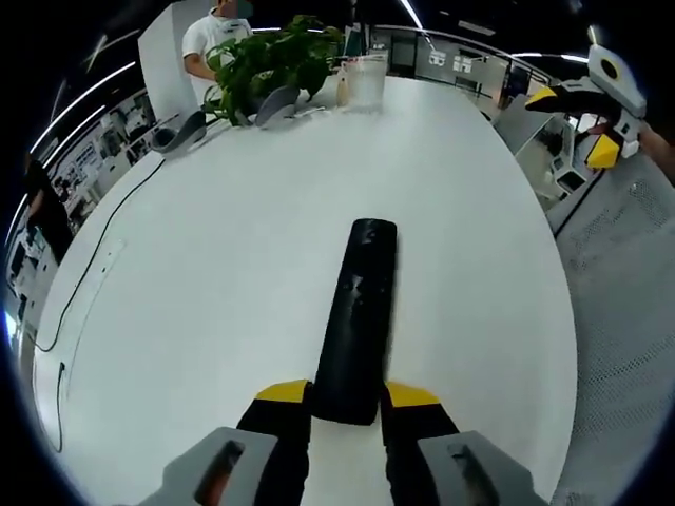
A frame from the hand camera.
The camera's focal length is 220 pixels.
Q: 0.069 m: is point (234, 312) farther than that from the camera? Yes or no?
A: Yes.
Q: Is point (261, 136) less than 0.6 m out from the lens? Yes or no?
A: Yes.
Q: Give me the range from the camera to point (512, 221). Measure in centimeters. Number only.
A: 20.3
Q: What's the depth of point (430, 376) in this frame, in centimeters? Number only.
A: 12.4
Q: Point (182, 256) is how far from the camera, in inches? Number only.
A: 7.2
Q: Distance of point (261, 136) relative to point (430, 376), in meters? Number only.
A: 0.451
